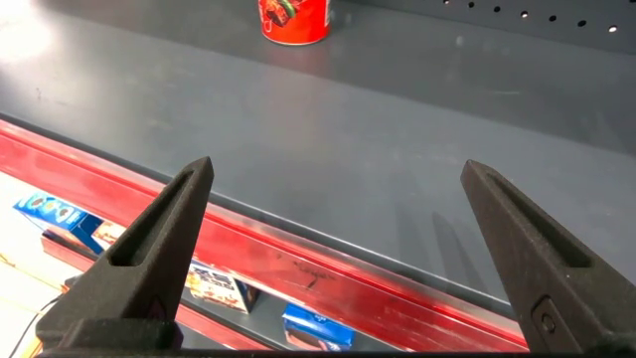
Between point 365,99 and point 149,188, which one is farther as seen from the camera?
point 365,99

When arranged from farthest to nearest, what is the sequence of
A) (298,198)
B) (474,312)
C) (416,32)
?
1. (416,32)
2. (298,198)
3. (474,312)

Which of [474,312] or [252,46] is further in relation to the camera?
[252,46]

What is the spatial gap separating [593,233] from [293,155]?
20.9cm

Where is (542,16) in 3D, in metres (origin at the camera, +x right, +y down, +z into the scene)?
(0.252, -0.181, 0.355)

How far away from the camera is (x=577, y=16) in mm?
345

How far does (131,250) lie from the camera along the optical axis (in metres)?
0.082

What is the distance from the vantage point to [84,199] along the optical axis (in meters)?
0.259

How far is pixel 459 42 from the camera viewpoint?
0.354 m

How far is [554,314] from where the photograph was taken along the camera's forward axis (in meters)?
0.075

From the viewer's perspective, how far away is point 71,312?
0.211 feet

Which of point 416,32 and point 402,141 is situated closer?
point 402,141

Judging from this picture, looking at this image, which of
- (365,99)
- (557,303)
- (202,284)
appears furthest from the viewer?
(202,284)

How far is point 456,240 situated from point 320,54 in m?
0.226

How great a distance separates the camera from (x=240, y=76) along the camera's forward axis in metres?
0.307

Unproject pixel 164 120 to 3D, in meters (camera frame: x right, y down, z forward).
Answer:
(-0.122, -0.048, 0.266)

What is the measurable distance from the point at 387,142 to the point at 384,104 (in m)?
0.046

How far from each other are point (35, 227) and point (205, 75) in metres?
0.599

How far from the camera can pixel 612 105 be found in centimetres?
29.3

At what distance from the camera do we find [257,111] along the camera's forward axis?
0.276 m

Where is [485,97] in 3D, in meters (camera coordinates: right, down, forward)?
(0.156, -0.075, 0.295)

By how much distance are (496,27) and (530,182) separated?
0.237 m
